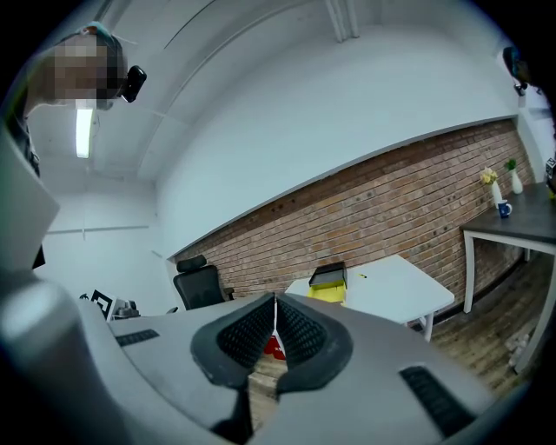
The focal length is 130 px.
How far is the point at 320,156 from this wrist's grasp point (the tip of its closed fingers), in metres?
0.90

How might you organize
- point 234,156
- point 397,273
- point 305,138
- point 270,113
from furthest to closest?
point 234,156
point 270,113
point 305,138
point 397,273

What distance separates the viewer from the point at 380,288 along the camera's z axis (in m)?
0.48

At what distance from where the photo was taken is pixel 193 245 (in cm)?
169.0

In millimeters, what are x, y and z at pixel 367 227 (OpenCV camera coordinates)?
(602, -1, 797)

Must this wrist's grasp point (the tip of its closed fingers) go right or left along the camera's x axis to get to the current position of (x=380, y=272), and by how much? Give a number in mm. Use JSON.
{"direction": "right", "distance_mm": 578}

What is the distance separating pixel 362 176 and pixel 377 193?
0.15 m

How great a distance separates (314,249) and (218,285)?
45.36 inches

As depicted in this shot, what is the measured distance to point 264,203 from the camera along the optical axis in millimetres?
1014

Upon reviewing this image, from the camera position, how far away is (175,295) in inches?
72.24

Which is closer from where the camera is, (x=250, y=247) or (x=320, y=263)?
(x=320, y=263)

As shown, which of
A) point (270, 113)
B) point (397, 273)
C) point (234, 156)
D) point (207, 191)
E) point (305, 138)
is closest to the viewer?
point (397, 273)

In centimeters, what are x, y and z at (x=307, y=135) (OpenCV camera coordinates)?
(20.0, -65.2, 80.5)

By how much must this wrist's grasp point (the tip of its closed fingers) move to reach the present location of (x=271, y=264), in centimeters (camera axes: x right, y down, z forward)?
(-5.7, 27.7, 102.9)

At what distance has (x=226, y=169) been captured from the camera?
1.14 metres

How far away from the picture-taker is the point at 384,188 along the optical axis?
0.73 meters

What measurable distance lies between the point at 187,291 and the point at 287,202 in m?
1.41

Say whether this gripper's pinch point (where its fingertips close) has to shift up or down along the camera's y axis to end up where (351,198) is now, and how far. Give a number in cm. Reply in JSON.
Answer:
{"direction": "up", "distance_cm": 25.4}

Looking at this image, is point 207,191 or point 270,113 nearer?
point 270,113

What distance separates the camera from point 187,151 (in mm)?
1471

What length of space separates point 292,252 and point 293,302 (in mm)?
970

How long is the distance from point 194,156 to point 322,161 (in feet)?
5.16

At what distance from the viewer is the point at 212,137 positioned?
4.024 ft

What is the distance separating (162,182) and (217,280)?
7.050 feet

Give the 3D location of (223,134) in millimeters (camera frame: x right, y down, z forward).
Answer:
(-576, -976, 1147)

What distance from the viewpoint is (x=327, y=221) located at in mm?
915

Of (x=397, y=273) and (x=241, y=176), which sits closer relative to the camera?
(x=397, y=273)
